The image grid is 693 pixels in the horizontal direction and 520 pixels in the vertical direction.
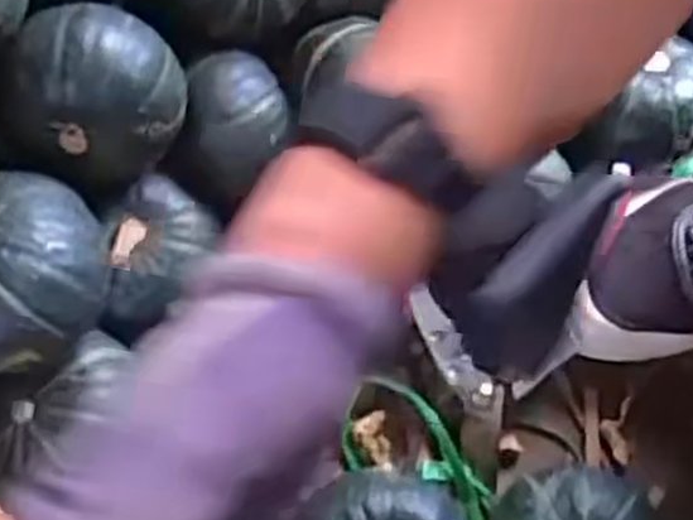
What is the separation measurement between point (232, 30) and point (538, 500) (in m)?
0.286

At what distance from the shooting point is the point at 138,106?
0.465 meters

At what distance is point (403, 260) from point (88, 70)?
224 mm

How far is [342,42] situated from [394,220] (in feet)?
0.801

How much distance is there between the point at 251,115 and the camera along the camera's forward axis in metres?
0.513

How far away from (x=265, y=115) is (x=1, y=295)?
0.165m

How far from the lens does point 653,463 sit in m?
0.557

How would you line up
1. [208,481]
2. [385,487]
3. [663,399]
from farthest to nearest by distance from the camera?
1. [663,399]
2. [385,487]
3. [208,481]

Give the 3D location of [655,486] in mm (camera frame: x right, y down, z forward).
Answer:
(172, 126, 554)

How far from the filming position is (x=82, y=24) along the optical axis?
1.492ft

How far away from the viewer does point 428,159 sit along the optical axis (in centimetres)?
30.1

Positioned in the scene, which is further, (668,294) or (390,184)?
(668,294)

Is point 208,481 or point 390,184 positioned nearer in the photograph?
point 208,481

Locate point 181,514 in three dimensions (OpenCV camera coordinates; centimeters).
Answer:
(-4.0, 6.2, 24.1)

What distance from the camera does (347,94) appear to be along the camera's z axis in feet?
1.720

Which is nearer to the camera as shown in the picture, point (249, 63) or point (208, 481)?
point (208, 481)

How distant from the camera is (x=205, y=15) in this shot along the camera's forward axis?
50.7cm

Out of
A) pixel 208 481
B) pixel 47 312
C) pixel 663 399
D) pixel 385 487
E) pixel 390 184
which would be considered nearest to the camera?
pixel 208 481

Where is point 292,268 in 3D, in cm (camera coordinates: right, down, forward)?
(-1.6, 0.2, 28.8)

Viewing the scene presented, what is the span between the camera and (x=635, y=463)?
1.828ft

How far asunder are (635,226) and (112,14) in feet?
0.965

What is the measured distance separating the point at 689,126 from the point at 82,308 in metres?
0.332

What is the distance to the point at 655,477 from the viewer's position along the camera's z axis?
21.87 inches
